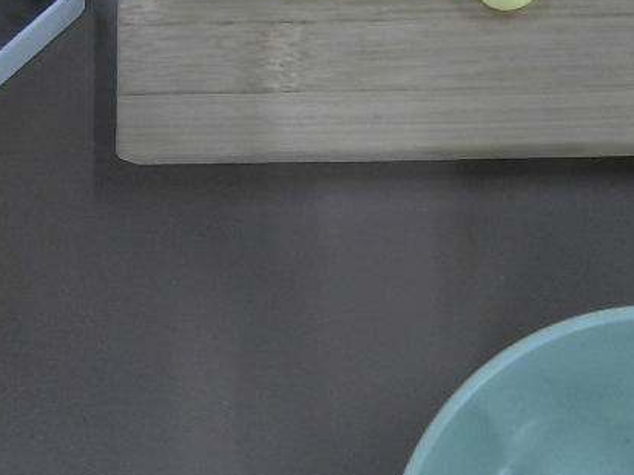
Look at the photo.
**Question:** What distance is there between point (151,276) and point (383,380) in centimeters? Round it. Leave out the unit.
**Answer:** 8

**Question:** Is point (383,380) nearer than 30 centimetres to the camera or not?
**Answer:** yes

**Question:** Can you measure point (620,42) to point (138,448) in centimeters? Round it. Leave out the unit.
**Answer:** 20

